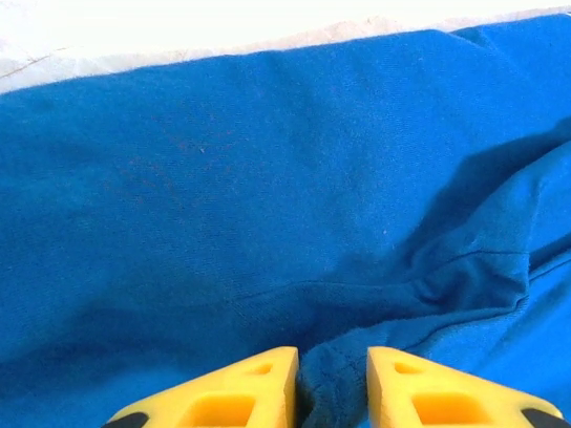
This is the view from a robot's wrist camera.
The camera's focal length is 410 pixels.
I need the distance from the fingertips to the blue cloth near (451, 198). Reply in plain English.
I'd put it at 3.2in.
